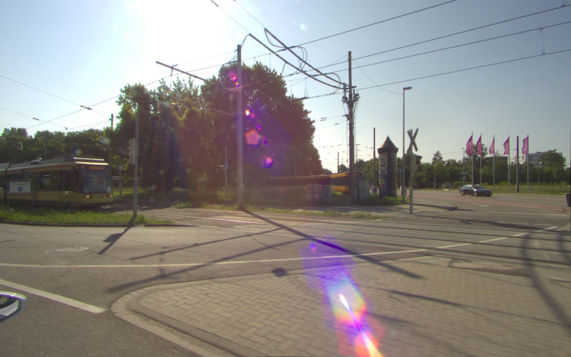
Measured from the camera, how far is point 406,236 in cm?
922

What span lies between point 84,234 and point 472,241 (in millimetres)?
11844

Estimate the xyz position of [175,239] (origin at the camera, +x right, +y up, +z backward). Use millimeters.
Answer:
(-3140, -1525, -8271)

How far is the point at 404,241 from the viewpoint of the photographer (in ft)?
27.4

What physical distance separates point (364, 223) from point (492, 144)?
6897cm

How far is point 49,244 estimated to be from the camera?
25.5 ft

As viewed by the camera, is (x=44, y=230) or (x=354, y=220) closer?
(x=44, y=230)

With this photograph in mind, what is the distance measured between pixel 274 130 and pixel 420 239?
36741 millimetres

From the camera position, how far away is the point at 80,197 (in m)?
18.2

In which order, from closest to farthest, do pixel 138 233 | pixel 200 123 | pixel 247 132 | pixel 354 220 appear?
pixel 138 233 → pixel 354 220 → pixel 200 123 → pixel 247 132

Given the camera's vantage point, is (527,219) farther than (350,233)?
Yes

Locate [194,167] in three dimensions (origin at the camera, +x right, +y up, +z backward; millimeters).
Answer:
(-14385, 2450, -45968)

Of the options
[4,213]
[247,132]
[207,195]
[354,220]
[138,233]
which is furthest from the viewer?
[247,132]

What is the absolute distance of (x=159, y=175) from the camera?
38908mm

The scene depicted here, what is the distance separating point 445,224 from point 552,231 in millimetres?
3209

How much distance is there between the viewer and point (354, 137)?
21.4 m

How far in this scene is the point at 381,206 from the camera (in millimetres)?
20427

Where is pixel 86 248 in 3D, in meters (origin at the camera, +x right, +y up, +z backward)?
(-4.90, -1.52, -7.16)

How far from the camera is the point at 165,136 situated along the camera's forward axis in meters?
35.9

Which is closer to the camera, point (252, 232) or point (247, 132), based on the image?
point (252, 232)

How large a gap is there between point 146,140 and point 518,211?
3878 cm

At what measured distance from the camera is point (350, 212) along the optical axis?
54.4 ft

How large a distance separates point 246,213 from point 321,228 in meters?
6.32
